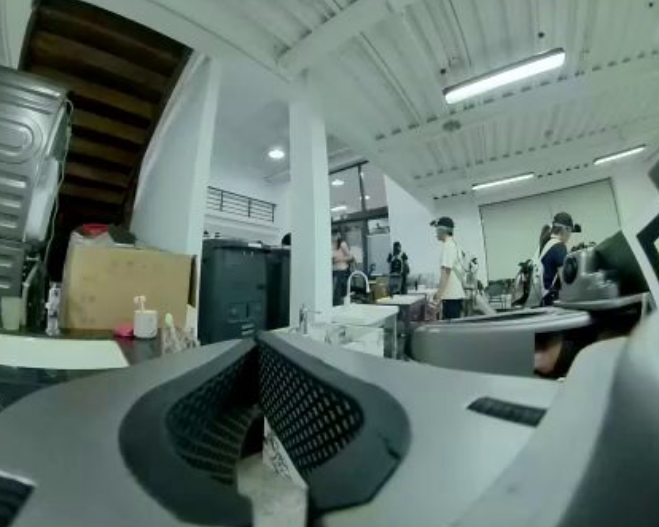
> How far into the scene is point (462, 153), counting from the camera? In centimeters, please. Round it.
Maybe 361 centimeters.
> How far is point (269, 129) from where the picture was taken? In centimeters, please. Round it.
465 centimeters or so.
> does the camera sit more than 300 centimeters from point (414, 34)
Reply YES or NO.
NO
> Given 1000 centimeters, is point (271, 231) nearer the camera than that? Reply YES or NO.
YES
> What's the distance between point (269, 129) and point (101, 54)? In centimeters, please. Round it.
That's roughly 418 centimeters.
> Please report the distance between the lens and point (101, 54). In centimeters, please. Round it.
About 77 centimeters.
